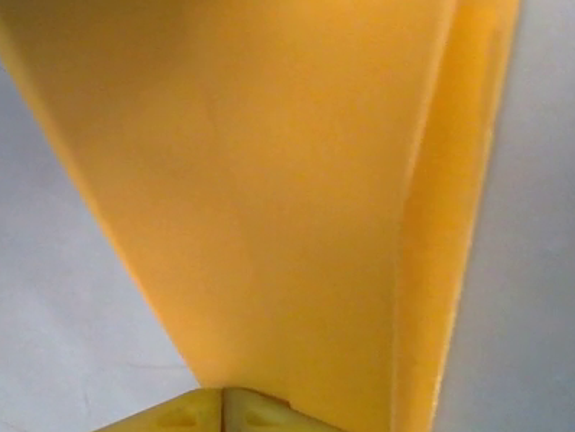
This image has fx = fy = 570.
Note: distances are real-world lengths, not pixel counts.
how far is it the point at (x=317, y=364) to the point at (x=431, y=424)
0.016 meters.
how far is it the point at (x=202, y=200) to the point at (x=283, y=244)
0.015 meters.
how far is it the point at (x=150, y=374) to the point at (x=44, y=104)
0.056 meters.
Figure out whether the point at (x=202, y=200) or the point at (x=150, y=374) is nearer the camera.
The point at (x=202, y=200).
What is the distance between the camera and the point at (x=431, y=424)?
0.072 meters.
